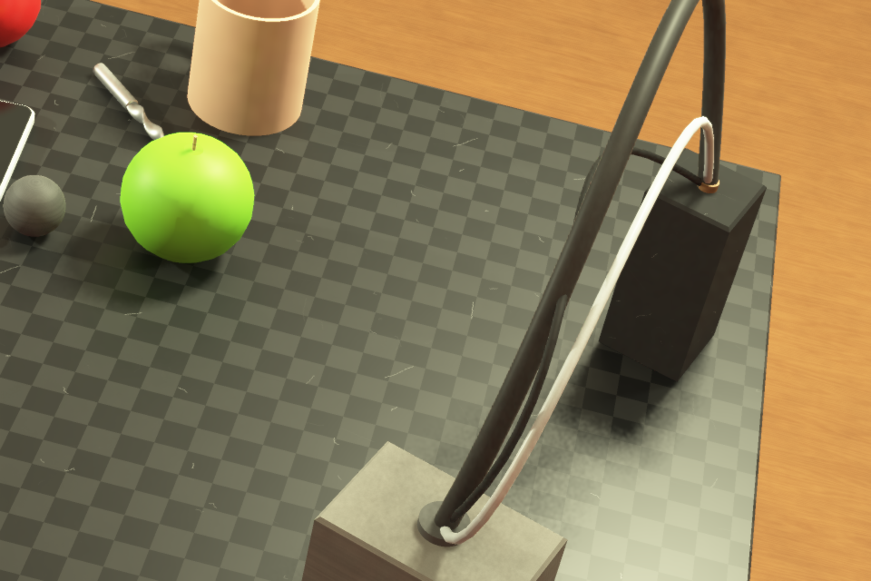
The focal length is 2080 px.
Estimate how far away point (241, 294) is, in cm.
129.7
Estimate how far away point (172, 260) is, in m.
1.29
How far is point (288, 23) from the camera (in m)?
1.37
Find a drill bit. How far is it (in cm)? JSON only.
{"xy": [126, 100], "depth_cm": 141.3}
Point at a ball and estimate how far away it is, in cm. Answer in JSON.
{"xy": [34, 205], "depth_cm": 127.7}
